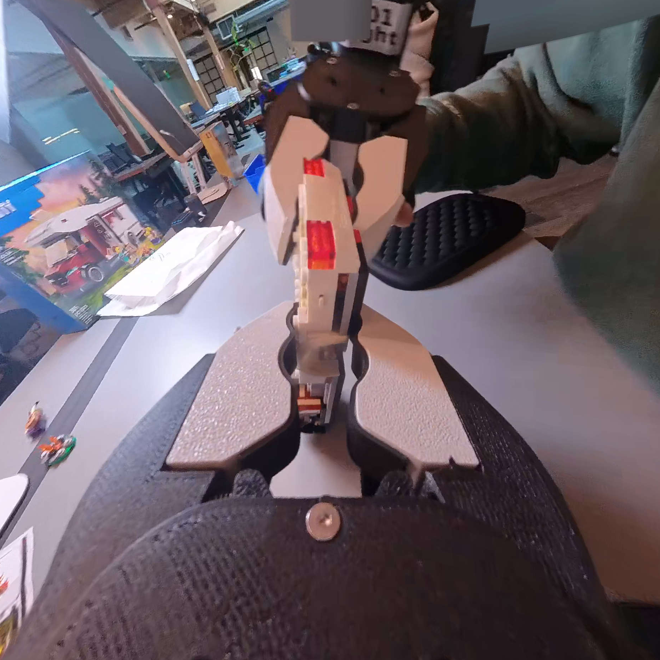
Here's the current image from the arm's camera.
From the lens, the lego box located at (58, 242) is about 18.8 in away.
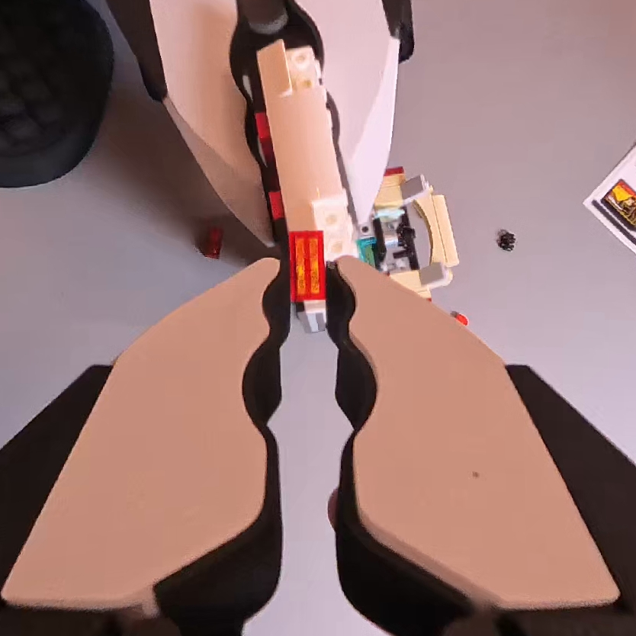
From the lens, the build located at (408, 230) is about 11.0 in away.
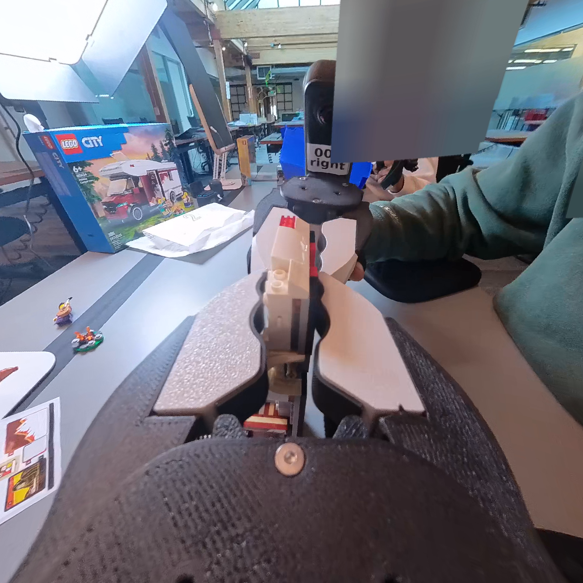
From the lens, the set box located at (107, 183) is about 19.2 in away.
